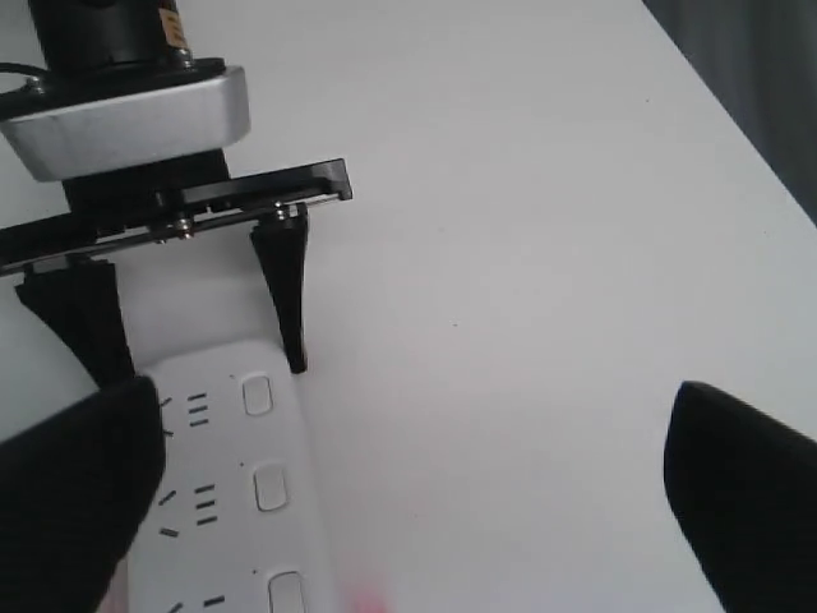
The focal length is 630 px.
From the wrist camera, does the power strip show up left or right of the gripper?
Left, no doubt.
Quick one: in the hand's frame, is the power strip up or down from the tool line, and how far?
The power strip is 107 millimeters down.
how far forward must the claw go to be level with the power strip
96 millimeters along the approach axis.
